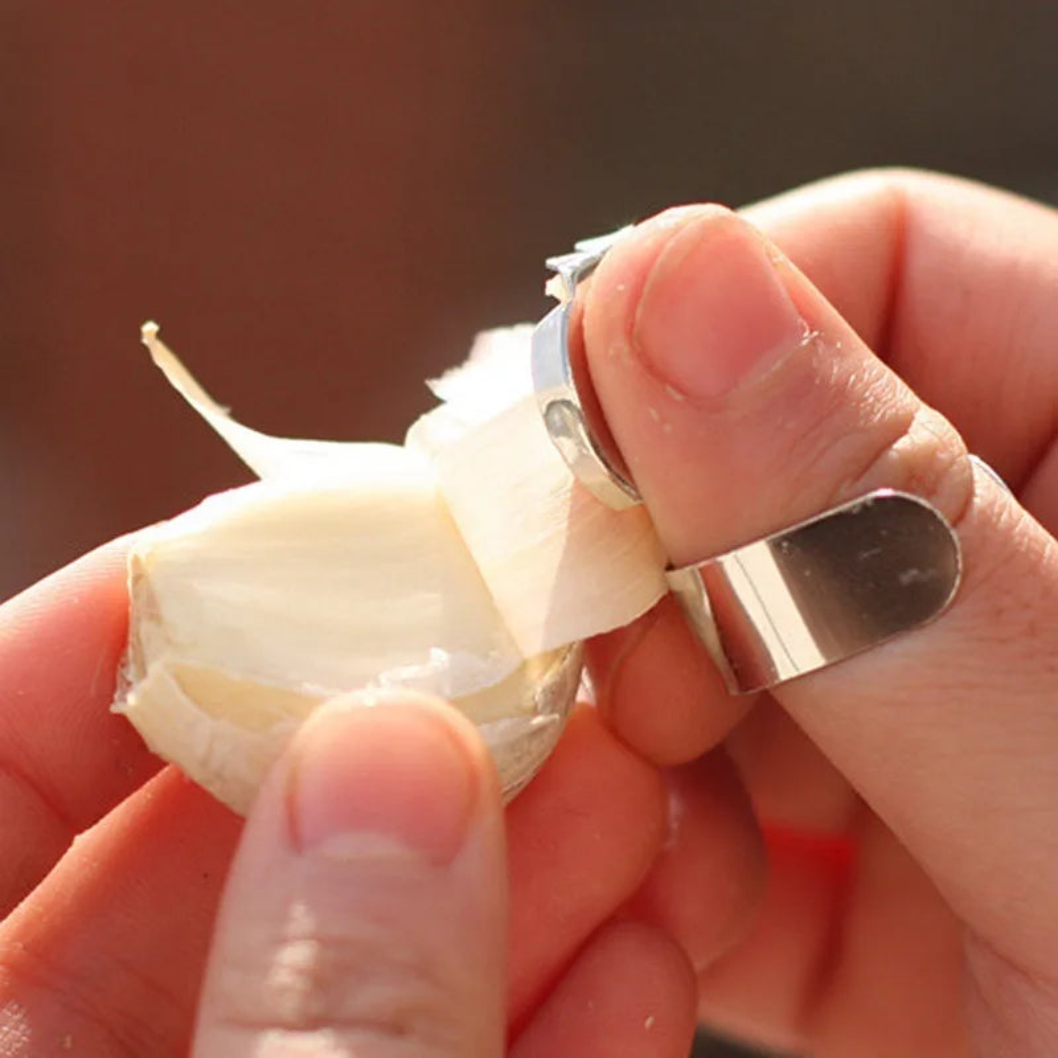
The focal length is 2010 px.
### What's the distance from my viewpoint to the metal ring at (778,570)? (Unit: centimetres) Leave out the unit.
14.0

### What's the distance from my viewpoint to the spot at pixel (150,902)? (Unit: centimetres) Leave out the unit.
17.5

### What's the distance from my viewpoint to the spot at pixel (985,601)? (Unit: centimetres) Leave out the unit.
14.1

### What's the distance from my viewpoint to the spot at pixel (1026,275)? (Unit: centimetres) Leave out the unit.
18.8

